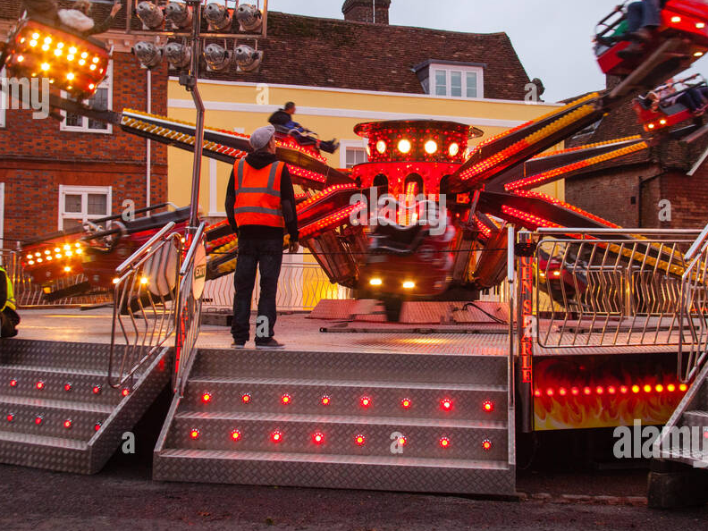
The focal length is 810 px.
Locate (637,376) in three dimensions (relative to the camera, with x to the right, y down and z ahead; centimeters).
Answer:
(250, 98, 700)

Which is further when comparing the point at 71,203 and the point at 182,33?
the point at 71,203

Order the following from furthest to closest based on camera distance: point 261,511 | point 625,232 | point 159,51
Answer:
1. point 159,51
2. point 625,232
3. point 261,511

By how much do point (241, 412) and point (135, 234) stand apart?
5.62 meters

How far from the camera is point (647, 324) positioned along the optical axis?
24.5 feet

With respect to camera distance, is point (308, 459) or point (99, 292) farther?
point (99, 292)

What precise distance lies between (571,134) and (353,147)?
56.2ft

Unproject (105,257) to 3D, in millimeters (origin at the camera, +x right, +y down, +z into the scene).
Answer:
(-3480, -123, 11520)

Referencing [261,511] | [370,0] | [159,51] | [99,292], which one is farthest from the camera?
[370,0]

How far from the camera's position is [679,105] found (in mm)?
9580

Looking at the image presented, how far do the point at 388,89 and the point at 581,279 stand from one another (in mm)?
19985

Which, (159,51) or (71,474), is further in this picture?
(159,51)

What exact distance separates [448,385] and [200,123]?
480 cm

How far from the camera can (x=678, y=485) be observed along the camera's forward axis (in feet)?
18.7

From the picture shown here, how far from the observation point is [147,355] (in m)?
7.31

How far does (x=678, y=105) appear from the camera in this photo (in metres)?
9.58

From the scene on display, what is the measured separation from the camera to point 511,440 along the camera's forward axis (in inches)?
243

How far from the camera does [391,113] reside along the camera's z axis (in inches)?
1057

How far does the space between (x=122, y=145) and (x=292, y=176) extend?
13.0 m

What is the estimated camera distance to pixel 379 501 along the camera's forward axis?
19.2 feet

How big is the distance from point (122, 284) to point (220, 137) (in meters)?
5.47

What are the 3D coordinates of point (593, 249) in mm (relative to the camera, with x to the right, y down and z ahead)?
(2217, -146, 7361)

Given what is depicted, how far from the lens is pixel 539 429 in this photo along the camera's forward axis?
21.7 feet
